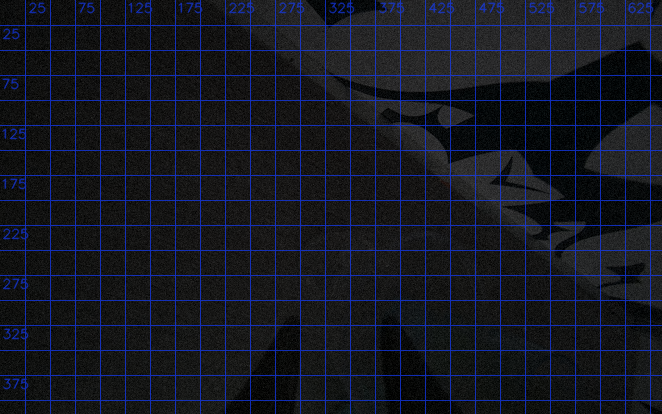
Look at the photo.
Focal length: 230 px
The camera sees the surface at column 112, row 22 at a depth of 7.2 inches.
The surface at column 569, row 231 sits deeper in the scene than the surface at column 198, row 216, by 6.5 inches.
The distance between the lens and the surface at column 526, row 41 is 7.2 inches.
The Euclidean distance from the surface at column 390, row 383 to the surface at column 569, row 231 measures 17.6 inches.
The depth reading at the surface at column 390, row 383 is 3.1 inches.
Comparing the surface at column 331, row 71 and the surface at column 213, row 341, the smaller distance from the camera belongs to the surface at column 213, row 341.
